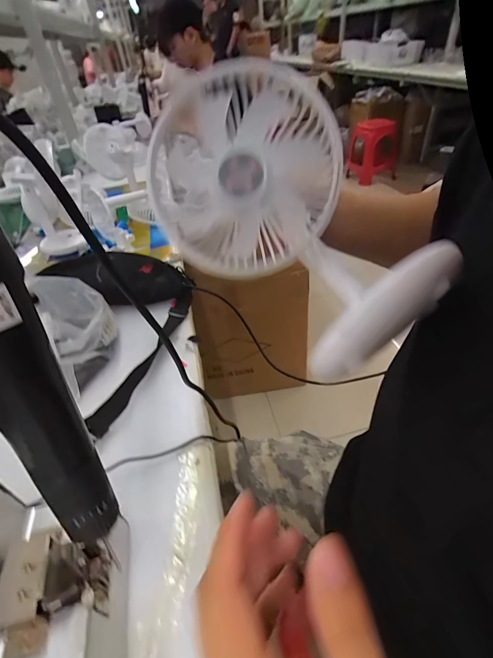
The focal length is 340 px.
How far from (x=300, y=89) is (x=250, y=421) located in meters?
1.272

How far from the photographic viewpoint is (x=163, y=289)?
0.595 metres

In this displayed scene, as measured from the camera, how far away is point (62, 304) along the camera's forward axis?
1.650 feet

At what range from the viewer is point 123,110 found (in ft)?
6.722

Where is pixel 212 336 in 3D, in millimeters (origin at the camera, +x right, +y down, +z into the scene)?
(-118, 26, 1159)

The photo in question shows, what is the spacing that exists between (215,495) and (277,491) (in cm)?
19.9

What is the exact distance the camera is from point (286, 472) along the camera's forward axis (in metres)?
0.508

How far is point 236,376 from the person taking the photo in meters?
1.312

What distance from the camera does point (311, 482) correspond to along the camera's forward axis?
1.590 feet

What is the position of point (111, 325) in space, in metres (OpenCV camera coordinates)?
(-0.198, -0.005, 0.501)

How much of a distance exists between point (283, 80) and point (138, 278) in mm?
412

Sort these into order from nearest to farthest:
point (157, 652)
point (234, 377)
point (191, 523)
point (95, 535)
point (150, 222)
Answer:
1. point (95, 535)
2. point (157, 652)
3. point (191, 523)
4. point (150, 222)
5. point (234, 377)

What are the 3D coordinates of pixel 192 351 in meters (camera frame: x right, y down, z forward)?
(-0.079, 0.033, 0.497)

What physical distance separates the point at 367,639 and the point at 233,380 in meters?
1.199

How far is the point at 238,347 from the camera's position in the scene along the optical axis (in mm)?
1225

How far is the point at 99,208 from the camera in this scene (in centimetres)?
77.7

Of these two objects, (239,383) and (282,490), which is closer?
(282,490)

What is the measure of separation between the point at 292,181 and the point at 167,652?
1.175 ft

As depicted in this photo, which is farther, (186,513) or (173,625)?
(186,513)

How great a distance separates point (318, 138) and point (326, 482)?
431mm

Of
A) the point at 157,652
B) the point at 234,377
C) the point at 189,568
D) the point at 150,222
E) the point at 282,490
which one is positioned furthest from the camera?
the point at 234,377

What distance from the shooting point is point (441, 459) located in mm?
312

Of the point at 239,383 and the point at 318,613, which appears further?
the point at 239,383
